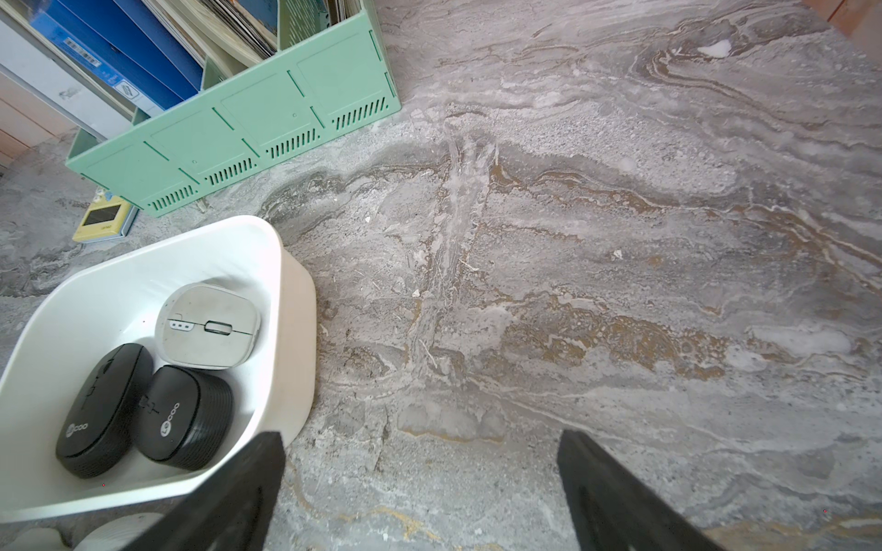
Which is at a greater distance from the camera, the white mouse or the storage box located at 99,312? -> The storage box
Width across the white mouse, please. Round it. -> 0.08 metres
